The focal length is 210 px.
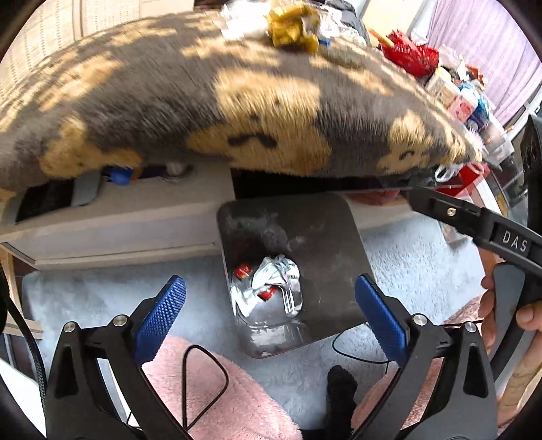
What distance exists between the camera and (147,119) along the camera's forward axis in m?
0.105

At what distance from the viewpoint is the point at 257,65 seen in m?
0.142

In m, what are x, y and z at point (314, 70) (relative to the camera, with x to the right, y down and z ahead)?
(0.043, -0.146, 0.165)

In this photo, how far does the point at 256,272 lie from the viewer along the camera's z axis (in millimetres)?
231

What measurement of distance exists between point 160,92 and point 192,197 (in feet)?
0.554

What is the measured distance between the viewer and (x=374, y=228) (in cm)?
60.5

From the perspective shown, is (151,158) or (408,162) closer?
(151,158)

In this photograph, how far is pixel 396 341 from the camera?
0.195 ft

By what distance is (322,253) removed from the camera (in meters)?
0.268

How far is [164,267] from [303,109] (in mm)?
424

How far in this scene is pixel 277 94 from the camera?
0.129 metres

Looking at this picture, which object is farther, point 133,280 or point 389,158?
point 133,280

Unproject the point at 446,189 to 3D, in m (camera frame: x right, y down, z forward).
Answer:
(0.725, -0.118, 0.632)

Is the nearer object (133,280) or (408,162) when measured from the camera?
(408,162)

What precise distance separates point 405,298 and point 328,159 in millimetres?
569

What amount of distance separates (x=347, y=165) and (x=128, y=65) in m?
0.243

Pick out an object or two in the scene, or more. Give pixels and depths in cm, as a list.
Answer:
- bin (325, 237): 28.3 cm
- blanket (169, 101): 10.6 cm

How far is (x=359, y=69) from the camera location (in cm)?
21.7
